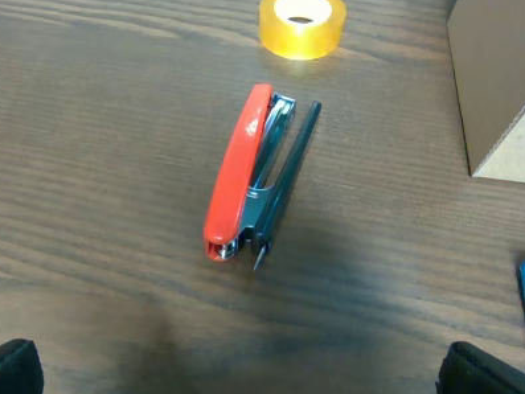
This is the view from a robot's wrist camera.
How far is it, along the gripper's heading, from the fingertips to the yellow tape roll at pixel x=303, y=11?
About 241 mm.
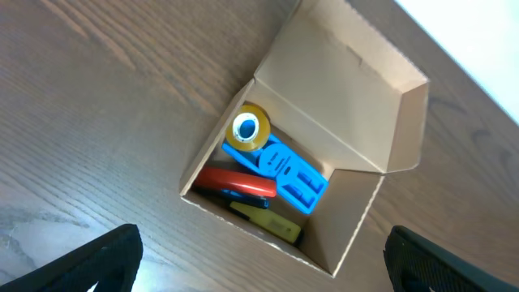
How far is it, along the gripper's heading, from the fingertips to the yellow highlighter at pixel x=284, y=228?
About 200 mm.
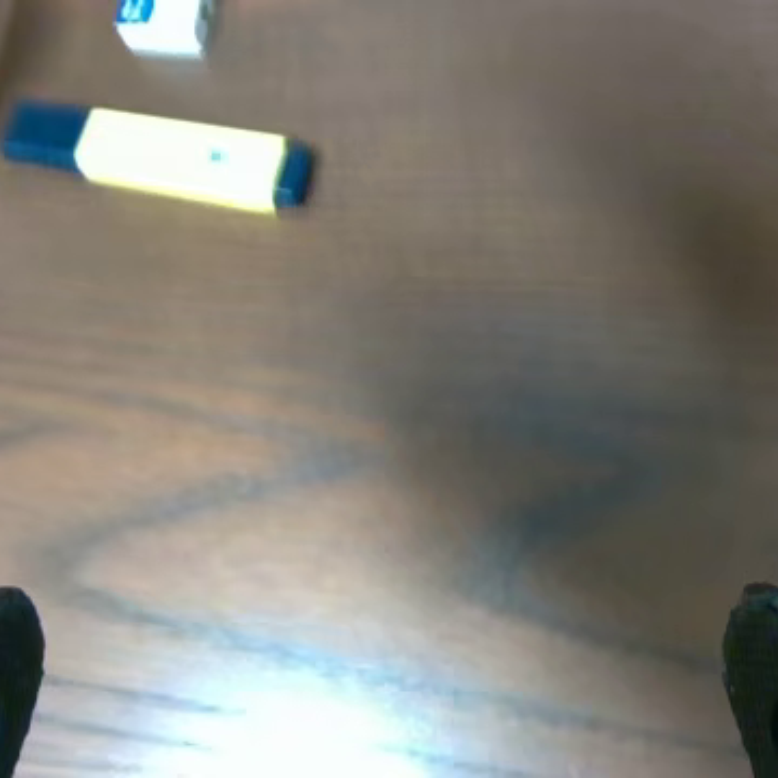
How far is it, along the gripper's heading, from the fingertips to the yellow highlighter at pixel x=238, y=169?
About 180 mm.
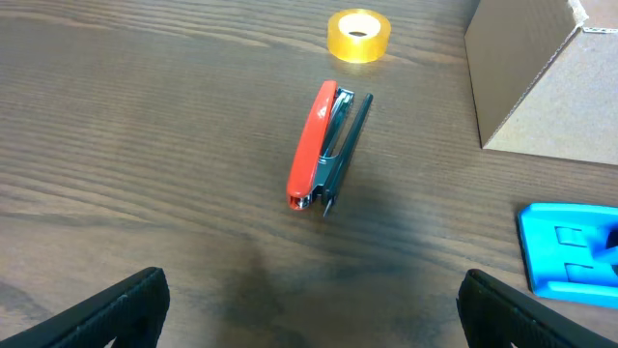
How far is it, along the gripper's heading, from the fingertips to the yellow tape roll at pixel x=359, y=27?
About 241 mm.
